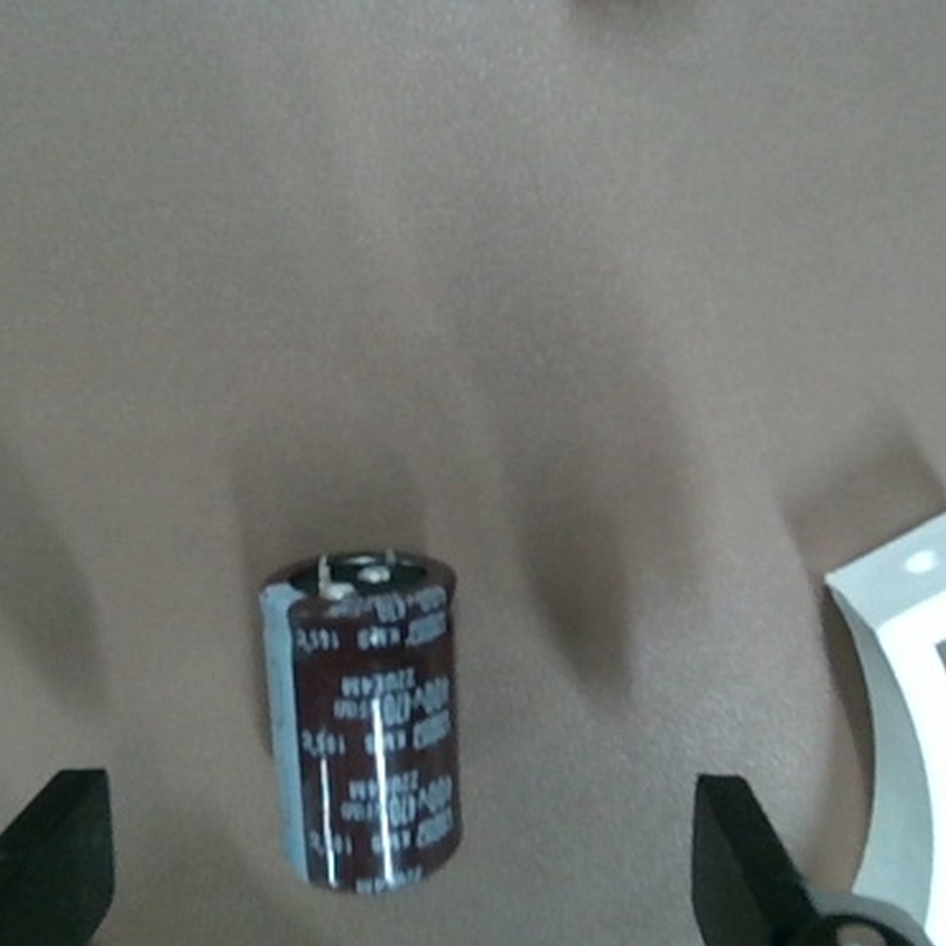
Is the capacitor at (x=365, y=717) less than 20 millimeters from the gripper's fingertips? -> no
